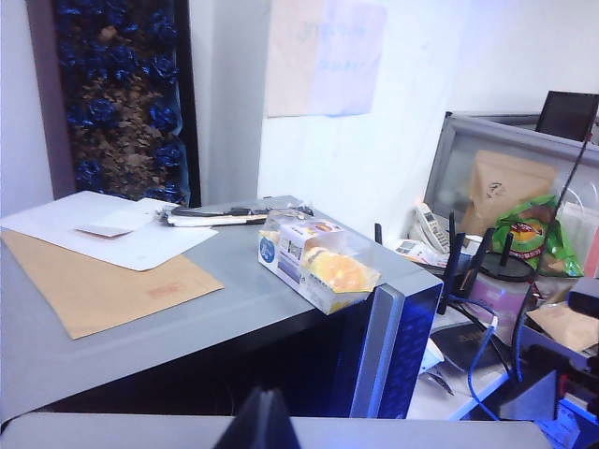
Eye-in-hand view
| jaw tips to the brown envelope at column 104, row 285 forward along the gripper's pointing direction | 26.3 cm |
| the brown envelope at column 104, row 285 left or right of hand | left |
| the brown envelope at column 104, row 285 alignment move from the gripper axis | 18.8 cm to the left, 16.9 cm down |
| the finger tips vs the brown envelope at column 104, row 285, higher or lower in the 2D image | lower |
